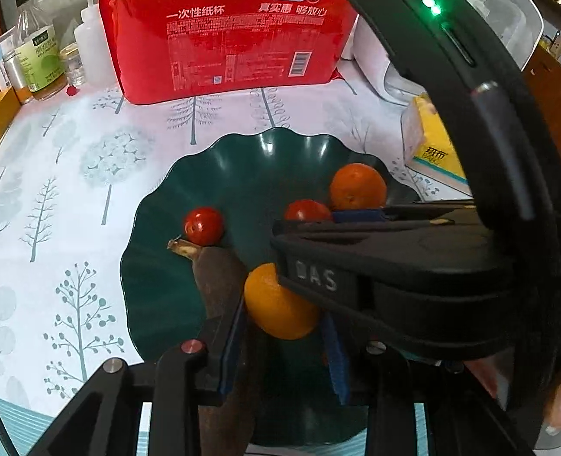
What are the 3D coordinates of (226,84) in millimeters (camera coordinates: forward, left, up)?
(280, 64, 170)

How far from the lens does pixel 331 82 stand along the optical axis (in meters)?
0.34

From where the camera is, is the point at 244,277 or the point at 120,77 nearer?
the point at 244,277

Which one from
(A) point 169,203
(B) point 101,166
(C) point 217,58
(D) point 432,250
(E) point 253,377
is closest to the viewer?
(D) point 432,250

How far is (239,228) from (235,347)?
11.9 cm

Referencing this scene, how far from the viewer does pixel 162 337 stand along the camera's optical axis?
14.0cm

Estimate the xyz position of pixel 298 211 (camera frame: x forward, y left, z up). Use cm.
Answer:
(16.6, -1.1, 1.0)

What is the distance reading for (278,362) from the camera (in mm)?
156

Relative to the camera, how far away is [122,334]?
15.2cm

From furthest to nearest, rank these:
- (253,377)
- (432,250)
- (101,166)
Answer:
(101,166) → (253,377) → (432,250)

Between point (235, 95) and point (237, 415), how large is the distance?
1.031 feet

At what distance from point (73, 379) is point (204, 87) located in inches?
12.48

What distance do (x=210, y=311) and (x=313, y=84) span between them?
31.7 cm

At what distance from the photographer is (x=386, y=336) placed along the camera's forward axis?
0.05m

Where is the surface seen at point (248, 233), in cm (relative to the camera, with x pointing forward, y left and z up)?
(19.6, 2.3, -0.4)

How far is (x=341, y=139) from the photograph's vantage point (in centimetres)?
27.5

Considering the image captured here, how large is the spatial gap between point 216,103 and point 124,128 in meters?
0.11

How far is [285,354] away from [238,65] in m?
0.29

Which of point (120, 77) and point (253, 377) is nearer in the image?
point (253, 377)

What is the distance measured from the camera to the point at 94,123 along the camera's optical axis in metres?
0.24

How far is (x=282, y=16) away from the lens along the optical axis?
210 mm

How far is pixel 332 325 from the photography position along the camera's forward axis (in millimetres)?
96
